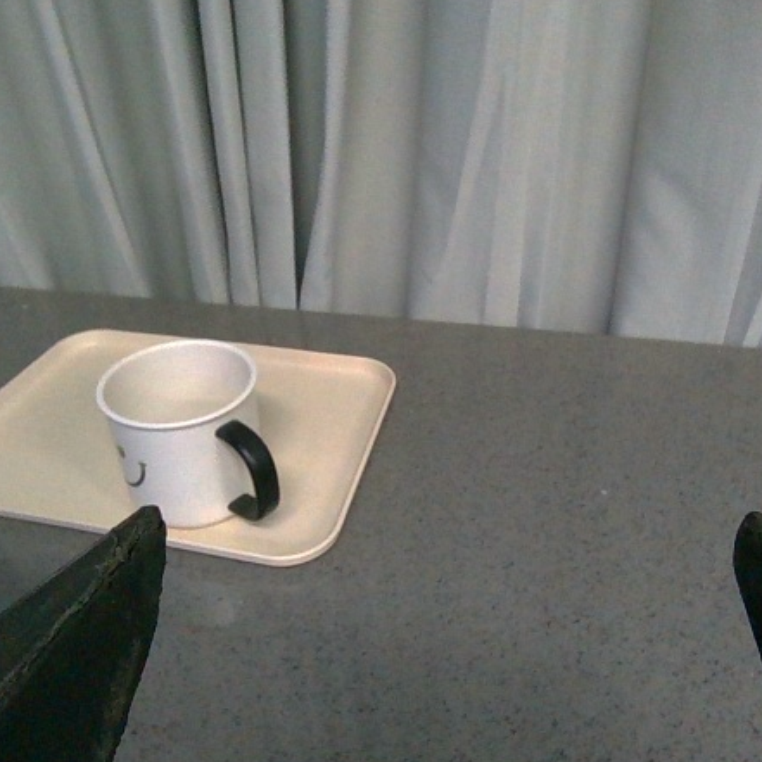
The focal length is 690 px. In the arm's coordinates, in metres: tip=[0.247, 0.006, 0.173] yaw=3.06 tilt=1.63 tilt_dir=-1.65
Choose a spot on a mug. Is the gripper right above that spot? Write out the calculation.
Mug: pixel (177, 401)
Spot straight below the gripper: below the picture
Error right in the picture ~ -0.159 m
Error up in the picture ~ 0.323 m
Picture right, in the arm's axes = (cos(yaw), sin(yaw)) = (cos(3.06), sin(3.06)) = (-0.997, 0.082)
Picture up, in the arm's axes = (-sin(yaw), cos(yaw)) = (-0.082, -0.997)
Move = error right * picture right + error up * picture up = -0.159 * (-0.997, 0.082) + 0.323 * (-0.082, -0.997) = (0.132, -0.335) m
Target = tip + move = (0.247, 0.006) + (0.132, -0.335) = (0.379, -0.329) m
Distance to move = sqrt(0.132**2 + (-0.335)**2) = 0.360 m
Lined up (within 0.02 m)? 0.360 >= 0.02, so no
